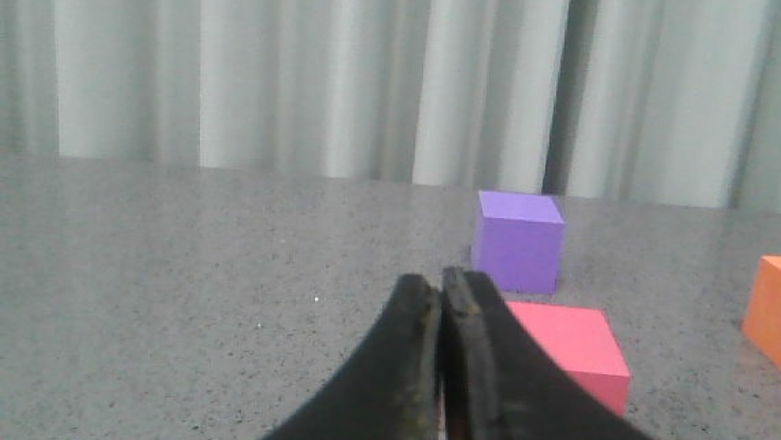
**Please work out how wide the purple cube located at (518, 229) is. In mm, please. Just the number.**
65

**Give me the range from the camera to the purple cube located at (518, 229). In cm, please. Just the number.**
49.8

